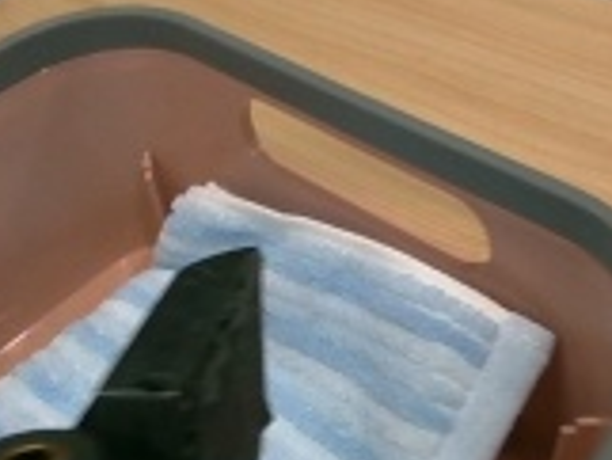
real distance the spot at pixel (x=473, y=77) to the spot at pixel (x=13, y=39) (inches): 7
depth to the towel at (x=382, y=355) (inches): 8
distance from the spot at pixel (x=465, y=382) to the towel at (x=382, y=355) (inches): 1
depth of the spot at pixel (x=13, y=39) (inches): 9
